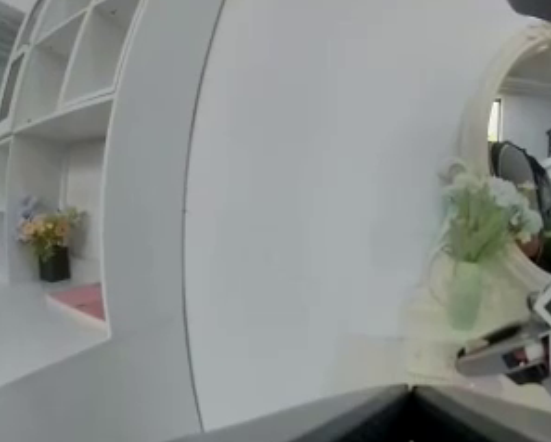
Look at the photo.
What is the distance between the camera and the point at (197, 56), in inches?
30.6 in
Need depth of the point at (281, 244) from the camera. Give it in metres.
0.733 m
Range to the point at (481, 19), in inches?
19.6 in
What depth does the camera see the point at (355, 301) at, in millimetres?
655 mm
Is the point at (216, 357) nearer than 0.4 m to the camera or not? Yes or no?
no
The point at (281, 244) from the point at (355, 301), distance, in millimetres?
237 mm
